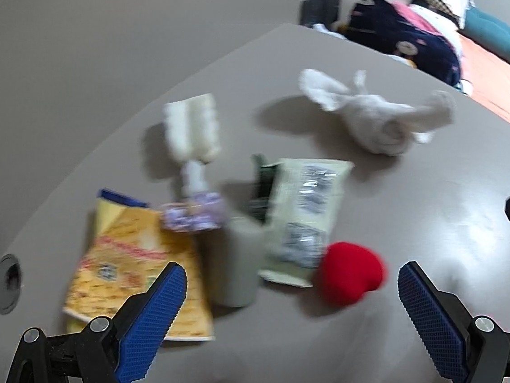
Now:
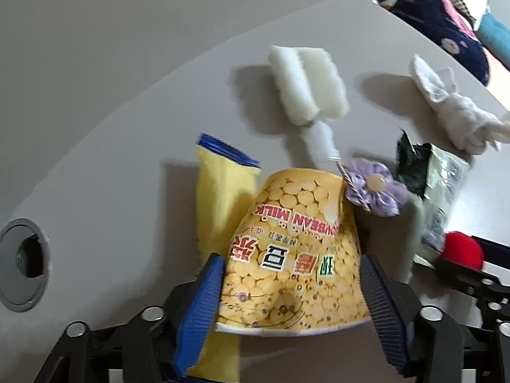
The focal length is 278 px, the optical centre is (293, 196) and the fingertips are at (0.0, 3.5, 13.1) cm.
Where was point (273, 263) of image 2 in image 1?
[105, 276]
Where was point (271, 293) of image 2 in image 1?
[105, 297]
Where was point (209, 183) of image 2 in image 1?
[96, 223]
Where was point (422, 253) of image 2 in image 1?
[286, 271]
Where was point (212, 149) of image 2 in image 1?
[108, 199]
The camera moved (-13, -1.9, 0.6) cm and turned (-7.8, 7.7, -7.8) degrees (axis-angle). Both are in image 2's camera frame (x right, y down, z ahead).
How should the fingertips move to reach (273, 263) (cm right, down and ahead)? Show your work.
Match in image 1: (105, 276)
Lens distortion: too large to triangulate
Depth ≈ 12.7 cm
Right of the camera = (x - centre x) * depth / focal length = (273 - 293) * 12.7 / 278 = -0.9 cm
Down from the camera = (y - centre y) * depth / focal length = (263 - 196) * 12.7 / 278 = 3.1 cm
Offset = (right, down, depth) - fingertips = (-0.9, 3.1, 12.7) - (0.0, 3.5, 13.1) = (-0.9, -0.4, -0.4) cm
Would closing now pinch that exact spot? yes
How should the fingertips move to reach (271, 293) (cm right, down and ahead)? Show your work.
Match in image 1: (105, 297)
Lens distortion: too large to triangulate
Depth ≈ 12.3 cm
Right of the camera = (x - centre x) * depth / focal length = (271 - 293) * 12.3 / 278 = -1.0 cm
Down from the camera = (y - centre y) * depth / focal length = (293 - 196) * 12.3 / 278 = 4.3 cm
Offset = (right, down, depth) - fingertips = (-1.0, 4.3, 12.3) - (0.0, 3.5, 13.1) = (-1.0, 0.8, -0.8) cm
Would closing now pinch that exact spot? yes
